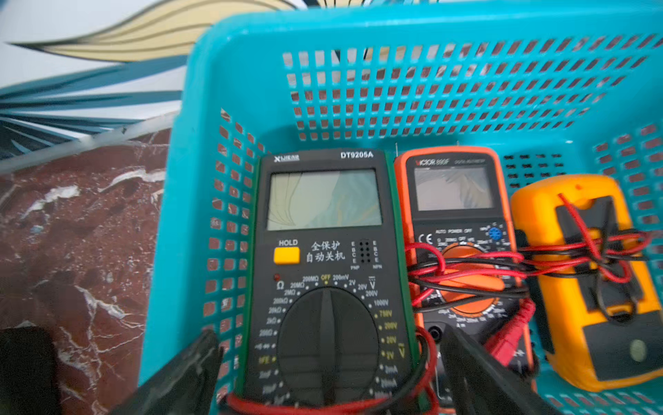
Input: Would the yellow multimeter seen at (582, 287) survive a crop that discards the left half of the image?
Output: yes
Input: Measuring the gap starting at the orange-cased multimeter seen at (456, 201) and ending at the gripper, which direction would the ruler point, from the camera's view, right or left?
Output: left
Input: Would you be wrong to say the orange-cased multimeter seen at (456, 201) is in neither the centre nor the right of the picture?
Output: yes
Input: In top-left-origin pixel coordinates, is the y of the yellow multimeter seen at (582, 287) minus the y of the orange-cased multimeter seen at (456, 201) negative or positive?
Output: positive
Input: In OpenGL-style texture coordinates with v = 0 at the bottom of the image, which has the greater v, the yellow multimeter seen at (582, 287) or the orange-cased multimeter seen at (456, 201)?
Output: the orange-cased multimeter
Input: To set a cup at the far left of the pair in the image, next to which object should it go, the yellow multimeter seen at (582, 287) or the black green-edged multimeter seen at (322, 251)?
Output: the black green-edged multimeter
